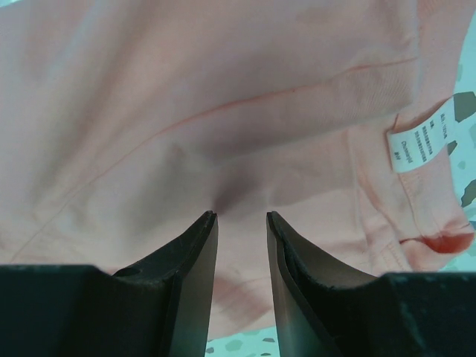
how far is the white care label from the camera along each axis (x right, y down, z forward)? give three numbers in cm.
[8.7, -1.9, 14.9]
